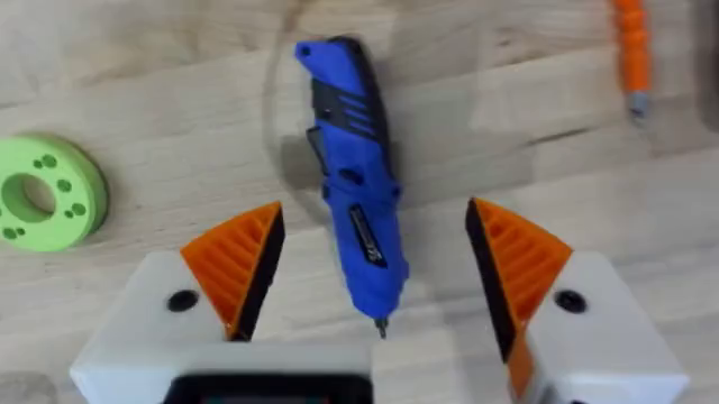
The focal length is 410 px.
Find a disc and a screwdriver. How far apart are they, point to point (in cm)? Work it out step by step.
Disc: pixel (47, 192), depth ≈ 31.1 cm
Screwdriver: pixel (358, 202), depth ≈ 27.7 cm
Difference across the image ≈ 23.6 cm
Depth difference = 31.1 − 27.7 = 3.4 cm
Straight-line distance = √(difference across the image² + depth difference²) = √(23.6² + 3.4²) = 23.8 cm
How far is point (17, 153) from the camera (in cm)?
28.5
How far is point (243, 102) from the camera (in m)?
0.298
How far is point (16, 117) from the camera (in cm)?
29.7
